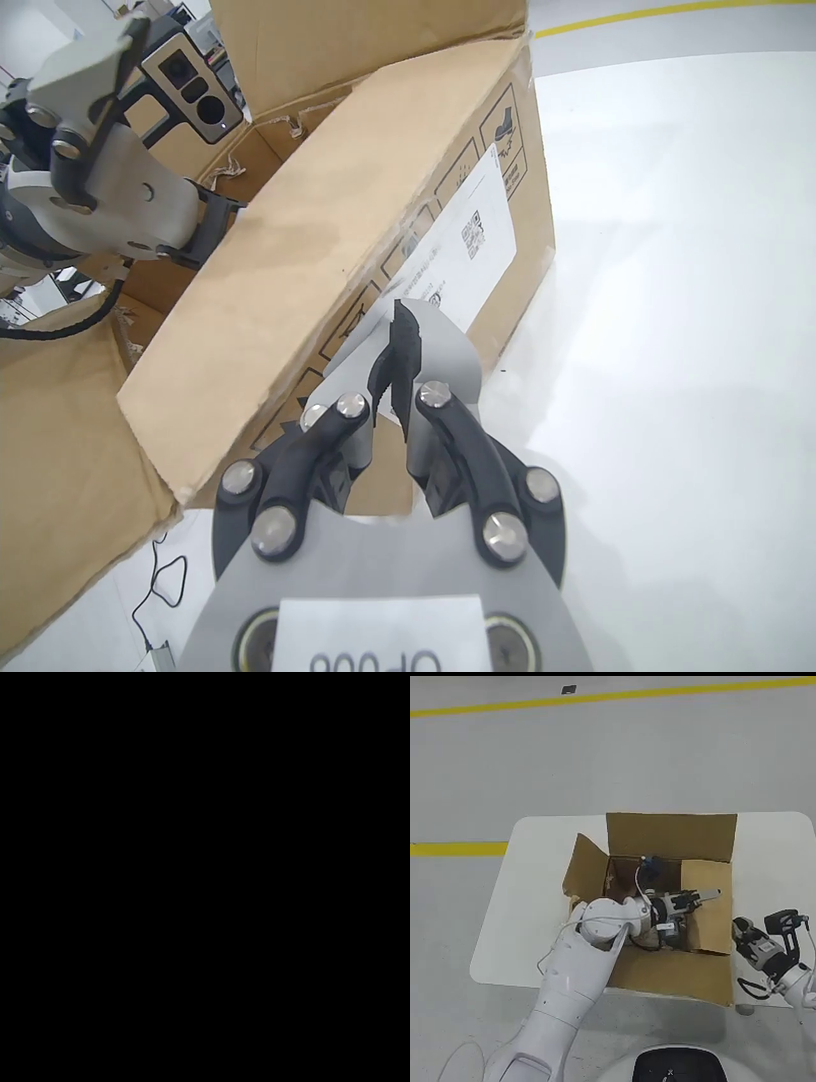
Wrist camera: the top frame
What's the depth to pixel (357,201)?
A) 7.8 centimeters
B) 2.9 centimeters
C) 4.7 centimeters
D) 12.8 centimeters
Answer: D
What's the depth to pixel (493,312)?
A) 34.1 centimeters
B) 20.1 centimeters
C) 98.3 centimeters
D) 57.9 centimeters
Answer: B
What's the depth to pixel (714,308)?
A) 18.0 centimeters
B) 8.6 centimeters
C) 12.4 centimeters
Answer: A
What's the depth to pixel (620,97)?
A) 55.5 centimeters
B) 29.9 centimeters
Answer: B
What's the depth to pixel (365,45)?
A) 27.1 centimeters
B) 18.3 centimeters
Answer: B
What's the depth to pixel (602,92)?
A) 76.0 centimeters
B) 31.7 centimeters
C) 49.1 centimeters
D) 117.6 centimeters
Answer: B
